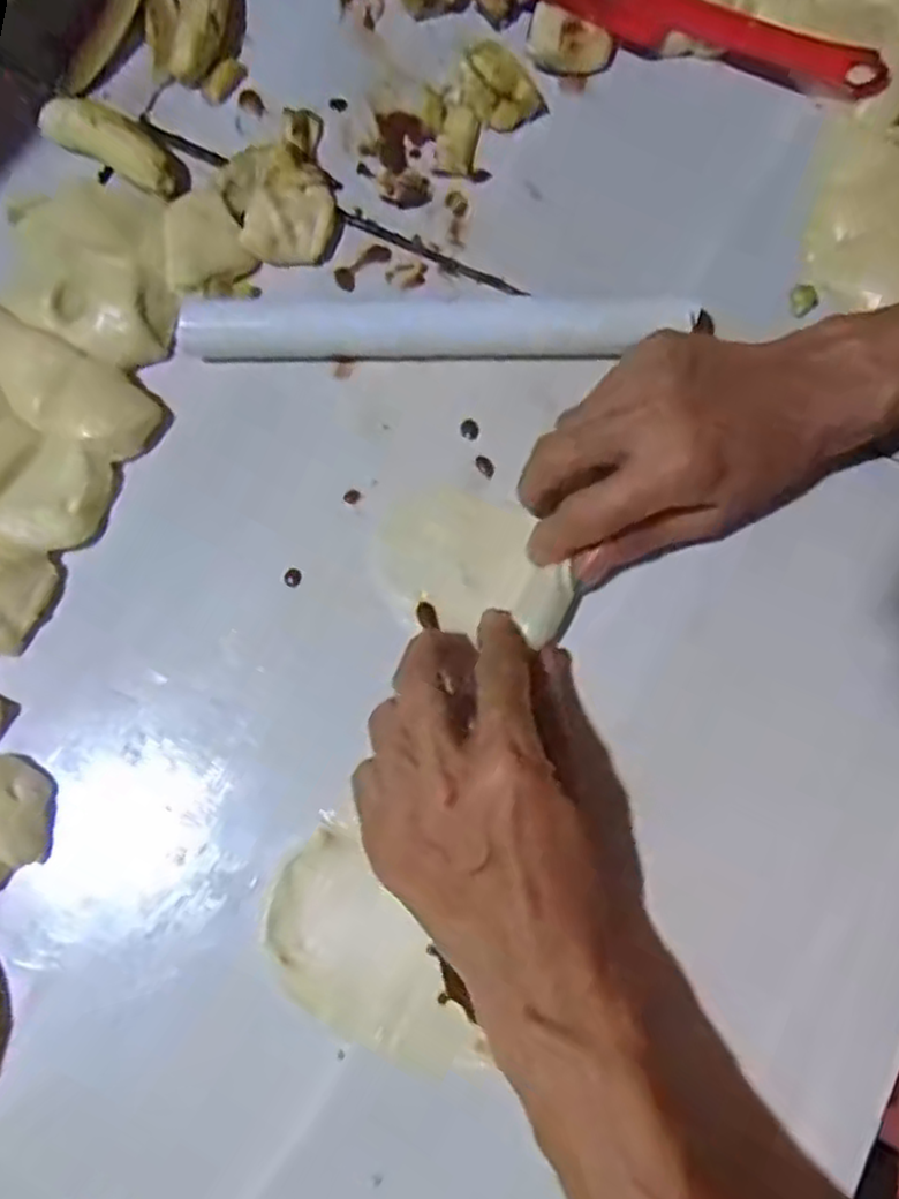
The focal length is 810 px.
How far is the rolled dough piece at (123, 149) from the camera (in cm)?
39.6
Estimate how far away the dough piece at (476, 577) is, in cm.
36.2
